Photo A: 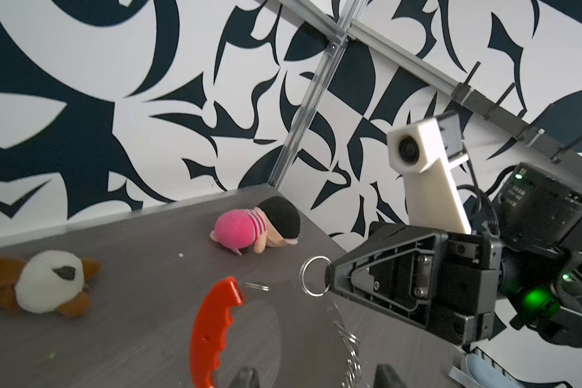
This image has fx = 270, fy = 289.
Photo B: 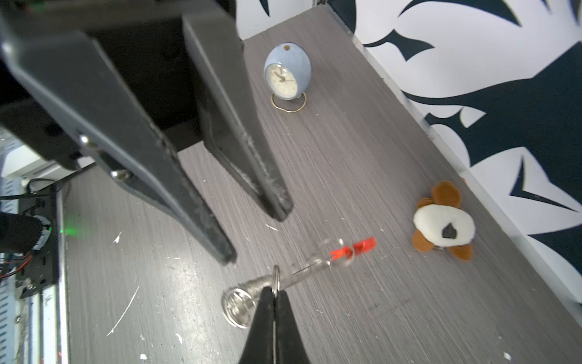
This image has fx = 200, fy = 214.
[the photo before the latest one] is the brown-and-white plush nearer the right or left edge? left
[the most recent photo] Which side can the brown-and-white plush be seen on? right
